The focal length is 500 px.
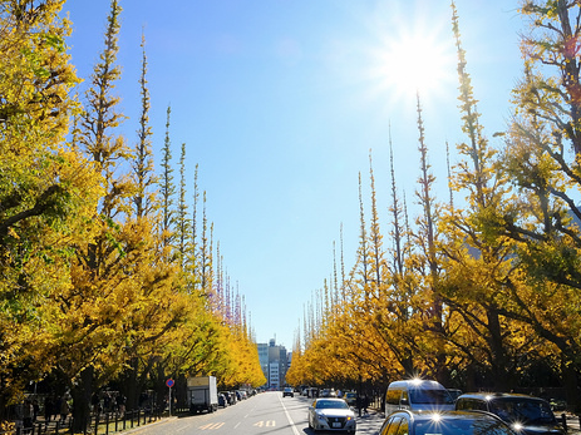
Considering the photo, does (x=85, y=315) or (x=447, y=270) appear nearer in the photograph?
(x=85, y=315)

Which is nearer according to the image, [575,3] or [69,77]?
[69,77]

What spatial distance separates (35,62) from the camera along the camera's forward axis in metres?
8.55

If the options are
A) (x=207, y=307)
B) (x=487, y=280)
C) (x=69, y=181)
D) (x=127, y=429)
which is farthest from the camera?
(x=207, y=307)

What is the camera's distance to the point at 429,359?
34513mm

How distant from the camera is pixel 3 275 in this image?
11137mm

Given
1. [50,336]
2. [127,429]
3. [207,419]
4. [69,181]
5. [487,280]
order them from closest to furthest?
[69,181], [50,336], [487,280], [127,429], [207,419]

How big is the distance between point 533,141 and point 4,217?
578 inches

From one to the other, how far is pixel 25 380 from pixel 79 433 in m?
6.81

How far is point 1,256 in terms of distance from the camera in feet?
36.3

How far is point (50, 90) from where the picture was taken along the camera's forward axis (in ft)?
36.0

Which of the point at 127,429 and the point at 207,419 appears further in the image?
the point at 207,419

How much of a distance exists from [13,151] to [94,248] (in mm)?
11107

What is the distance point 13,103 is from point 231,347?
6363cm

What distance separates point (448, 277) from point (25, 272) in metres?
14.9

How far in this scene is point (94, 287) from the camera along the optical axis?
737 inches

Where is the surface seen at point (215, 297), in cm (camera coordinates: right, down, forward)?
(-918, 980, 5904)

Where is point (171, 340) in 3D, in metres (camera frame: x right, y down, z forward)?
(-7.30, 7.53, 29.46)

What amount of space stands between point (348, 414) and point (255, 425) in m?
6.80

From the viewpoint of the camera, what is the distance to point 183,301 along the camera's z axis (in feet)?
92.7

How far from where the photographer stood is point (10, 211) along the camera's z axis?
9315mm

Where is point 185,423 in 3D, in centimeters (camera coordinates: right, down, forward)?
(-673, 1309, 3029)

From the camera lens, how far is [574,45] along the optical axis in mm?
15907
